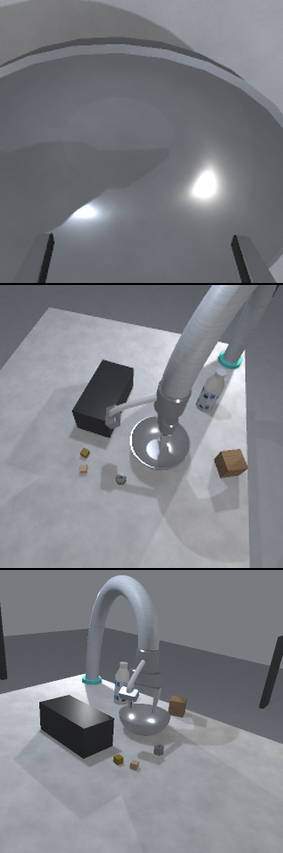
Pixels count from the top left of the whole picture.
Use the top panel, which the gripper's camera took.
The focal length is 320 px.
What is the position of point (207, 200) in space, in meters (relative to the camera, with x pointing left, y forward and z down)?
(-0.040, 0.200, 0.035)

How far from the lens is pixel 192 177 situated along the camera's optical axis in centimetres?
20.1

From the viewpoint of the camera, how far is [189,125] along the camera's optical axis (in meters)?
0.181

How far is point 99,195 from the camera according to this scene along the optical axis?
213 mm

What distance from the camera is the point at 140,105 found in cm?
17.4

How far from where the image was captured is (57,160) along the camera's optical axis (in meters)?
0.195

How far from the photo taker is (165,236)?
21.3cm

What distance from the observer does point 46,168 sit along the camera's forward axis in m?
0.196

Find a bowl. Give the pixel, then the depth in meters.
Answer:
[114,175], 0.205 meters

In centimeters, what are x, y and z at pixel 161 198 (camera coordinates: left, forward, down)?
(-1.3, 21.3, 3.6)

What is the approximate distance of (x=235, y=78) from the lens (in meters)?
0.105
